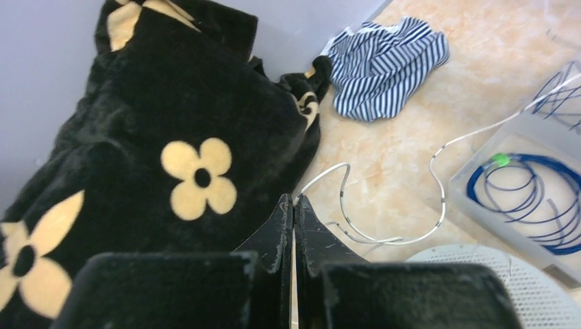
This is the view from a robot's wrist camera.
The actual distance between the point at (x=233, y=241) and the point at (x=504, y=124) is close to 43.3 centimeters.
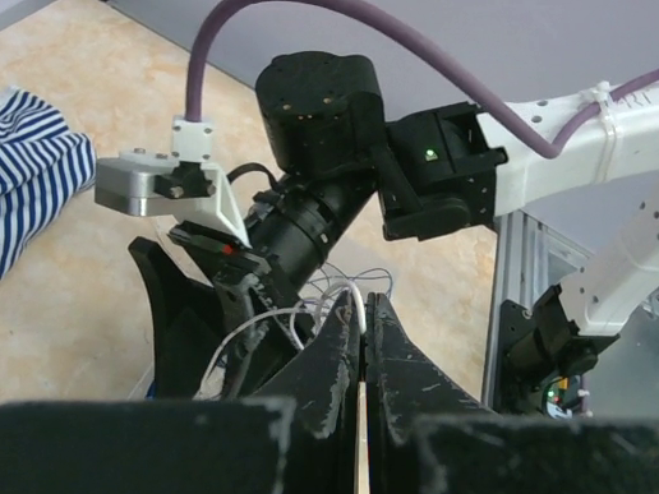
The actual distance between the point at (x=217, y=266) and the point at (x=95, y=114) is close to 44.2 centimeters.
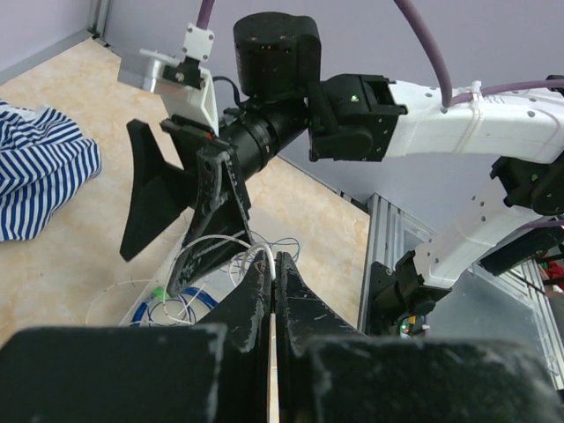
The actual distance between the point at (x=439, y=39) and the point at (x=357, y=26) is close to 14.7 centimeters.
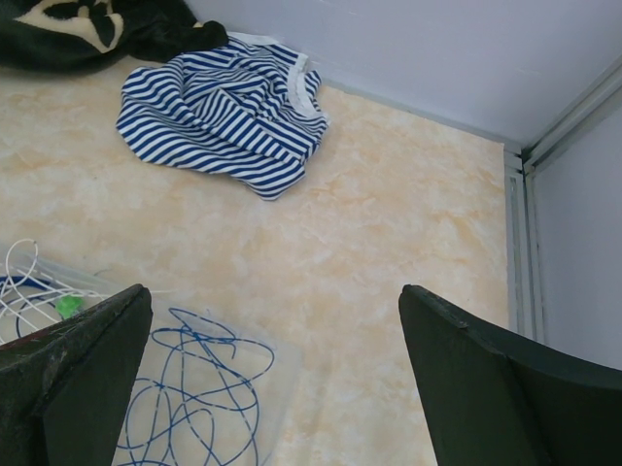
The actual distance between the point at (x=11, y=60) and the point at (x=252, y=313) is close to 37.1 centimeters.
